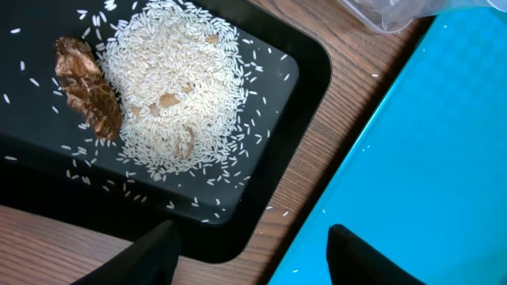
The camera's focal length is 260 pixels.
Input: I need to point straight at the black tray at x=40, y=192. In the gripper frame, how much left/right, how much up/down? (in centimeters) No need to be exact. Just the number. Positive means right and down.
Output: -16, 5
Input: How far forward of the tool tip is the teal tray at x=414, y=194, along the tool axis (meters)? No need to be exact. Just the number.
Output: 0.14
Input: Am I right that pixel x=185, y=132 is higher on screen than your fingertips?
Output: yes
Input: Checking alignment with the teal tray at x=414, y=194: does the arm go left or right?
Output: right
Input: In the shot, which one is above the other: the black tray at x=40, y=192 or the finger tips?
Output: the black tray at x=40, y=192
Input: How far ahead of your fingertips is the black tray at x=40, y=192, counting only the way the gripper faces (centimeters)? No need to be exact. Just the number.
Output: 9
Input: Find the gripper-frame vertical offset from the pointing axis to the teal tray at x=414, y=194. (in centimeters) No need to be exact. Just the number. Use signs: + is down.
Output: 9
